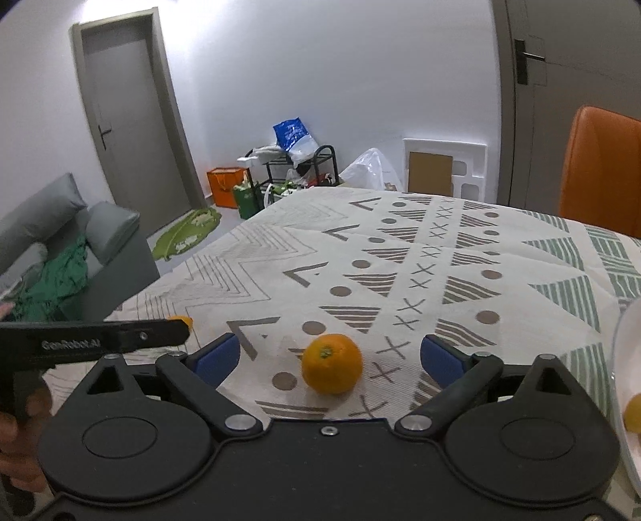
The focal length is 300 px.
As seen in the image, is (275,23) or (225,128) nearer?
(275,23)

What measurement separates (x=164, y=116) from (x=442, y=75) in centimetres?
222.3

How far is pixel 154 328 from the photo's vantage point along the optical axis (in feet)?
0.49

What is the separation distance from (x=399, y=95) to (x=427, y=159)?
385 mm

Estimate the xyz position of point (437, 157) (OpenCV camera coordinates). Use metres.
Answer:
(0.565, -0.570, 1.434)

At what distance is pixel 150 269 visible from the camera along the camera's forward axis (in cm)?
139.9

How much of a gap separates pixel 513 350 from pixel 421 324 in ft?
0.24

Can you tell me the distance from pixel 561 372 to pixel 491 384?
2.4 cm

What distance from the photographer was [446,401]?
0.209ft

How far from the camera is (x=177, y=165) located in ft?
7.76

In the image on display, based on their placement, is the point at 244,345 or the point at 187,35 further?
the point at 187,35

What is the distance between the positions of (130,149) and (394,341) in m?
2.61

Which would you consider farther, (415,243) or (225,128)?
(225,128)

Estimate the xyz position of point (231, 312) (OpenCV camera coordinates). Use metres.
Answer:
(-0.089, 0.042, 0.259)

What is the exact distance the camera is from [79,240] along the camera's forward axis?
1.38 metres

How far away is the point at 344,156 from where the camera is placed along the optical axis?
1.79 metres

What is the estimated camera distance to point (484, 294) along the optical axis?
22.4 cm

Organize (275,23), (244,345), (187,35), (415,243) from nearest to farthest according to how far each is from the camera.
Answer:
(244,345)
(415,243)
(275,23)
(187,35)

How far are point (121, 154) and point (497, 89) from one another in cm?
260.7

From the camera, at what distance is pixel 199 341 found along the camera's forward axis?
9.17 inches

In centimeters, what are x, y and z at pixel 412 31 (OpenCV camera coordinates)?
(41.7, -118.9, 113.0)

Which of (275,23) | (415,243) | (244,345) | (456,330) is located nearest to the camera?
(456,330)

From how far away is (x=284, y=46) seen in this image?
4.965 ft
